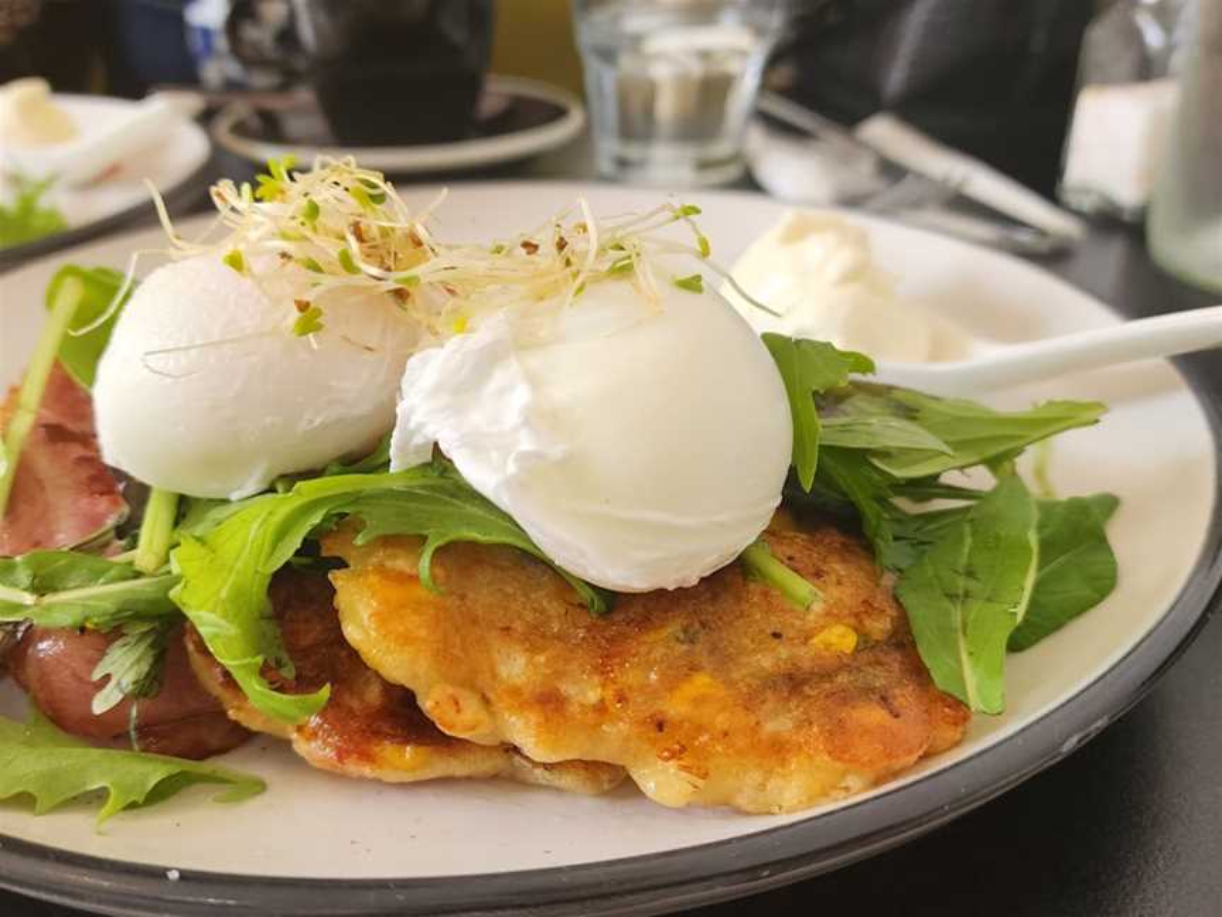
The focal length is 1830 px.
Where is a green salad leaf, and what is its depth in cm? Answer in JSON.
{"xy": [282, 534], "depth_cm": 28.4}
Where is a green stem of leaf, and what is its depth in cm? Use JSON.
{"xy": [780, 576], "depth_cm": 28.9}
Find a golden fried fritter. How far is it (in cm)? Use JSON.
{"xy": [661, 670], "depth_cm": 27.9}
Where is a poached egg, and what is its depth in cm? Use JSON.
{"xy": [610, 429], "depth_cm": 27.2}
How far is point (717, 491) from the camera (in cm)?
27.9
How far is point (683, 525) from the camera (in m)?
0.276
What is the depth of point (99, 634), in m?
0.297
